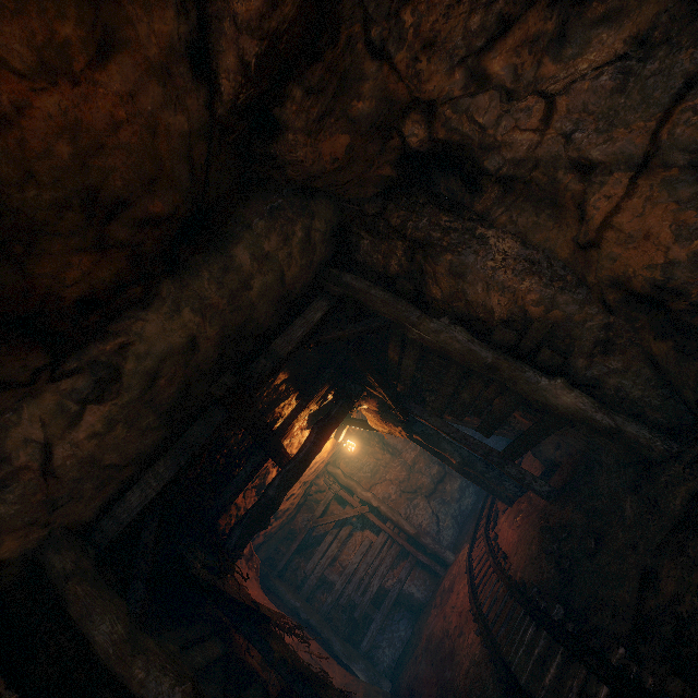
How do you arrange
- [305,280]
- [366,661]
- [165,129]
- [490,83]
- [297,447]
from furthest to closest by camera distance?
[366,661], [297,447], [305,280], [490,83], [165,129]

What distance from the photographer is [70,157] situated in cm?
234

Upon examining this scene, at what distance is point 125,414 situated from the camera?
3.44 metres

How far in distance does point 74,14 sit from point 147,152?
79cm

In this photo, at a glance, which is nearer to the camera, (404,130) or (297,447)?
(404,130)

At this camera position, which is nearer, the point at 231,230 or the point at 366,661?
the point at 231,230

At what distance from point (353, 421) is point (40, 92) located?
7602 mm

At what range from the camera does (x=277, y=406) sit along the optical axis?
596cm

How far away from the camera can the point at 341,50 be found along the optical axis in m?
3.22

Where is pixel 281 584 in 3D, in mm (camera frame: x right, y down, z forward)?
(-1908, 6687, 9930)

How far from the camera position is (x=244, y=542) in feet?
18.6

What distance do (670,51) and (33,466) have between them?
635 centimetres

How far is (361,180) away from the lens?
4.33 m

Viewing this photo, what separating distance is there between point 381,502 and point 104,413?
930 centimetres

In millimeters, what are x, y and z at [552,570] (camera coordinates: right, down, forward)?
(2575, 2810, 4418)

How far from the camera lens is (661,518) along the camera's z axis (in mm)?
3080

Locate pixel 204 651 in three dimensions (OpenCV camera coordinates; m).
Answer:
(-1.66, 3.48, 4.01)

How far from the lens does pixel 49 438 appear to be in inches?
123

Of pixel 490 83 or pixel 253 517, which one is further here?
pixel 253 517

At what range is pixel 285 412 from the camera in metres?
6.25

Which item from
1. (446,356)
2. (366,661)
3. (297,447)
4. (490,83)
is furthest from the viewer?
(366,661)

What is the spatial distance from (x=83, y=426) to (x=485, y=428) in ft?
17.3

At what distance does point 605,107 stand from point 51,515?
6.21 m
